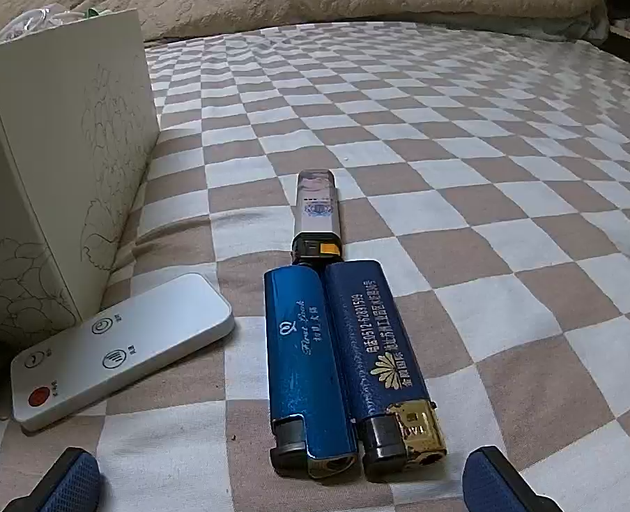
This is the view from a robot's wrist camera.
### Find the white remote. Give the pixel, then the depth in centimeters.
[122, 357], 12.7 cm

